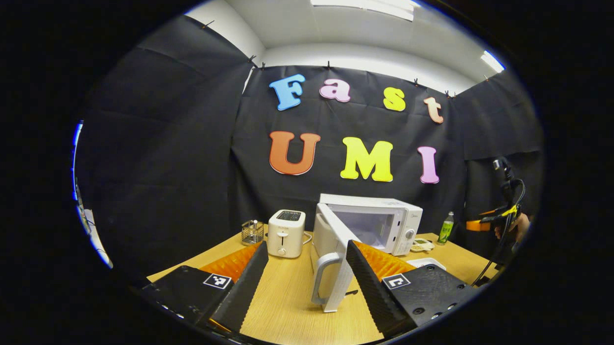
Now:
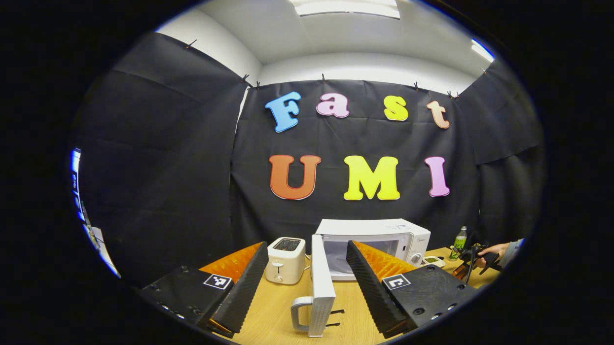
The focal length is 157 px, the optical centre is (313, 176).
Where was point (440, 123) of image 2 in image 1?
[435, 118]
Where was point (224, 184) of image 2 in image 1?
[223, 158]
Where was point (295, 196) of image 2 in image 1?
[293, 171]
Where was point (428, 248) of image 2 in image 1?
[419, 230]
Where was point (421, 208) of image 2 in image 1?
[411, 192]
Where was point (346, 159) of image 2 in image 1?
[345, 140]
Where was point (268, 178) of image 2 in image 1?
[267, 153]
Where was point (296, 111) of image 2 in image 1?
[300, 92]
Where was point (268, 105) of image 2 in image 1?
[272, 85]
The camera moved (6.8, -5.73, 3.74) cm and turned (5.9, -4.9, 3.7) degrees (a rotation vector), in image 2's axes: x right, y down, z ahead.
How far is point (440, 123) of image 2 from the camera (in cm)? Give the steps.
Match in image 1: (435, 118)
Lens distortion: too large to triangulate
Depth by eye ≈ 81.9 cm
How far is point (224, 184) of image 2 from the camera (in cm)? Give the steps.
Match in image 1: (223, 158)
Lens distortion: too large to triangulate
Depth by eye ≈ 86.3 cm
